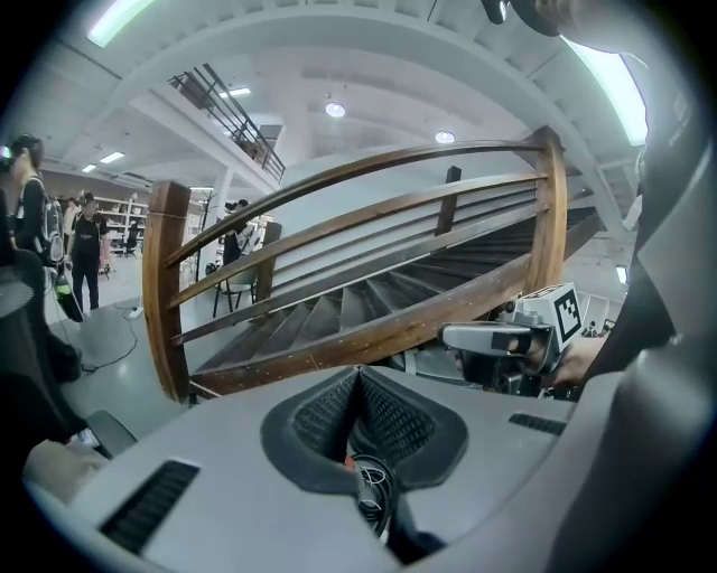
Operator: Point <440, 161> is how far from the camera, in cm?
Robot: 206.9
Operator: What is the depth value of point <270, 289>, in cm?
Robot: 211.0
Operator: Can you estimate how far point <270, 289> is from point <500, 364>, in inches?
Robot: 93.0
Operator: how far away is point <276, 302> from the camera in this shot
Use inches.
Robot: 25.6
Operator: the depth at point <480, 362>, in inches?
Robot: 7.0
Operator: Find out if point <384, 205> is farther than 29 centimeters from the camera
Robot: Yes
